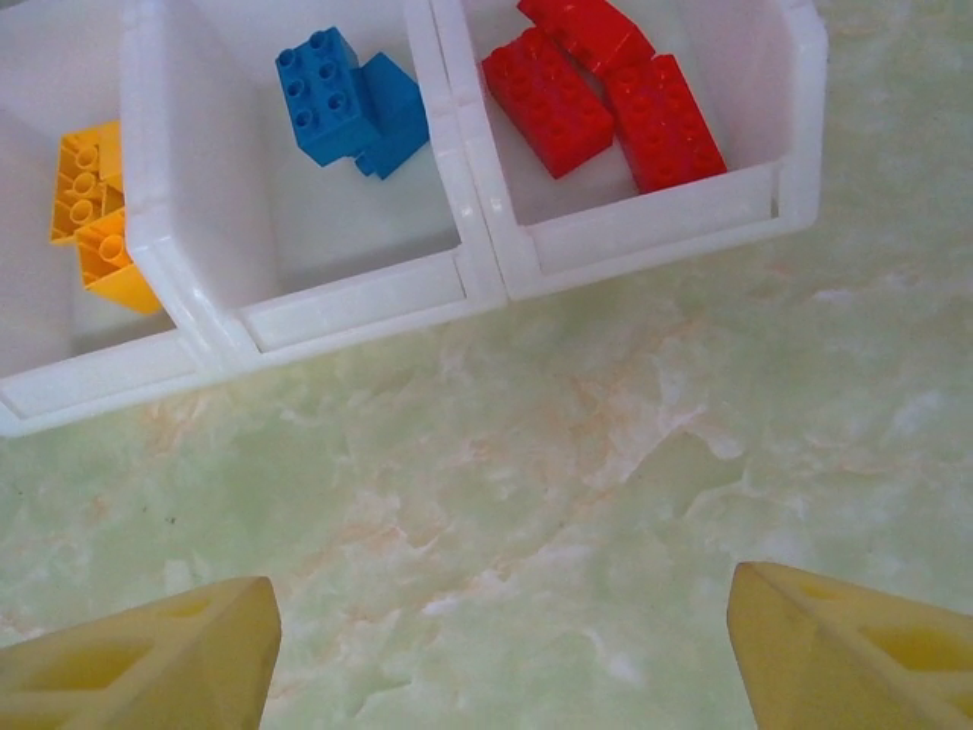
Does the hand's line of travel pass the tray seen at [350, 303] at a distance of 30 mm or less? Answer in JSON. Answer: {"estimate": false}
How much further along its pointing direction must the tool tip go to reach the level of the tray seen at [350, 303], in millimeters? Answer in JSON. Answer: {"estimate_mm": 157}
